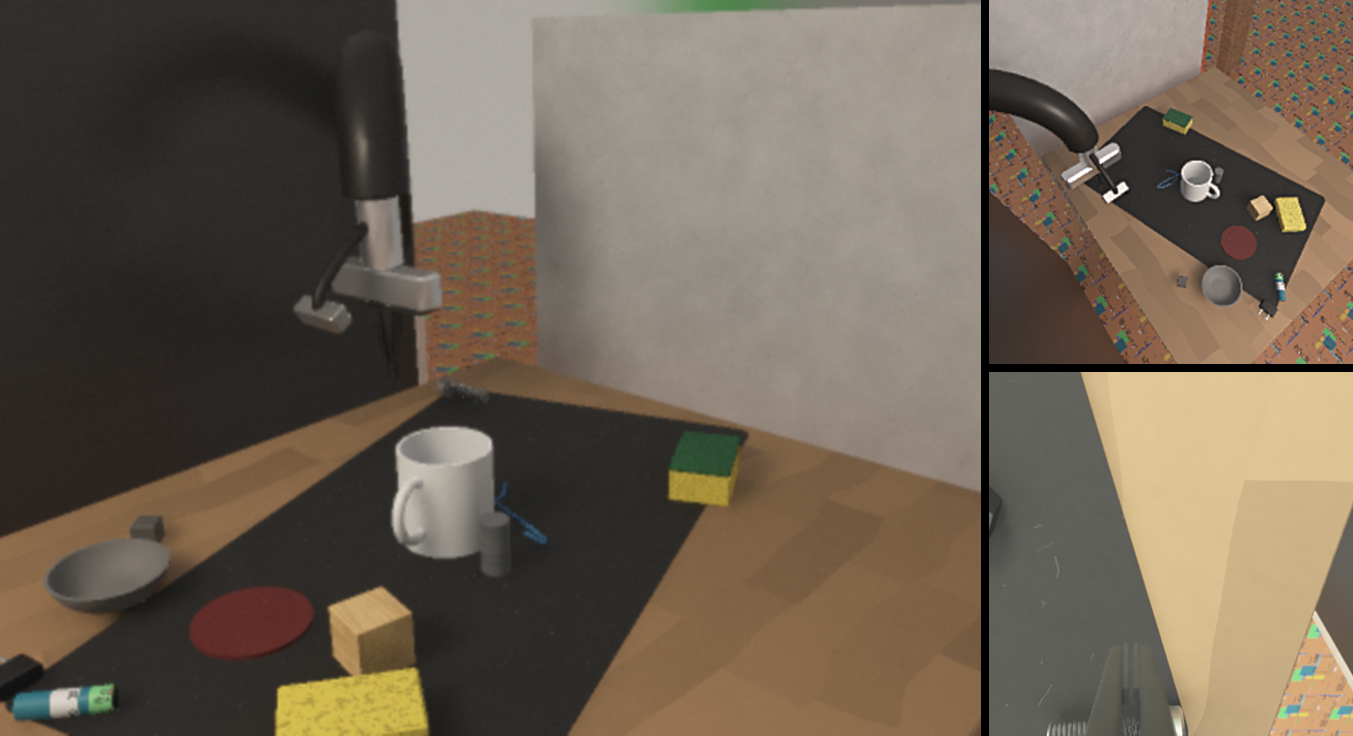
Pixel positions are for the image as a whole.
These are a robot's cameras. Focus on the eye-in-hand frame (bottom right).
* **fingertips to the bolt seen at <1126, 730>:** 0.113 m.
